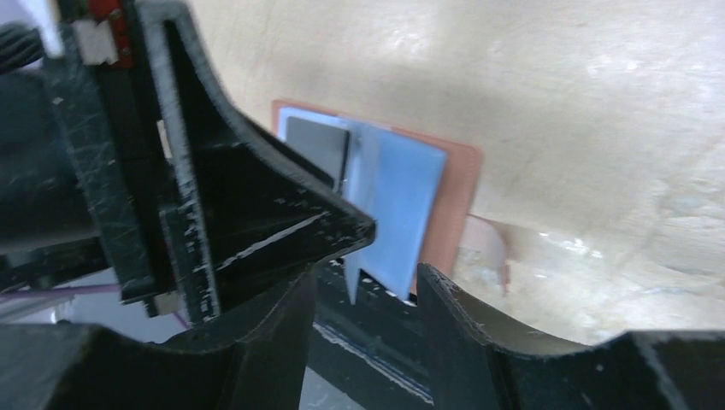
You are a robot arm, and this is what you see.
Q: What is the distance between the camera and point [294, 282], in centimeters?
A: 11.4
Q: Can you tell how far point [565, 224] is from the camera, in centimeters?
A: 19.7
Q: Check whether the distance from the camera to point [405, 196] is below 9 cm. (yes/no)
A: No
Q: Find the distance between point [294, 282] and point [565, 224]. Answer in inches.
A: 6.0
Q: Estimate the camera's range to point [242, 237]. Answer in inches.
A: 5.1
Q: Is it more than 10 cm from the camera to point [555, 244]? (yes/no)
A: Yes
